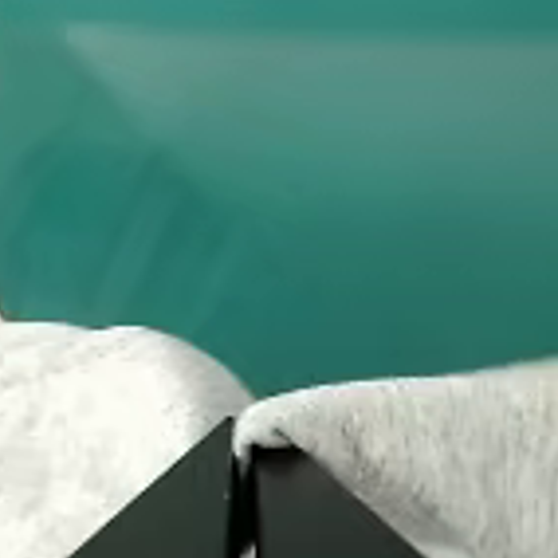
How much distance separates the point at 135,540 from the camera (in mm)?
113

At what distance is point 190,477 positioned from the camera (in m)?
0.134

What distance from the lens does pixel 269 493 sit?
13.2 cm

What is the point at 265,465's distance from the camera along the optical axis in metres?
0.141

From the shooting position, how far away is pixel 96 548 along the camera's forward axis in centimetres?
11.1

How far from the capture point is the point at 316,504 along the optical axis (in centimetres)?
12.4
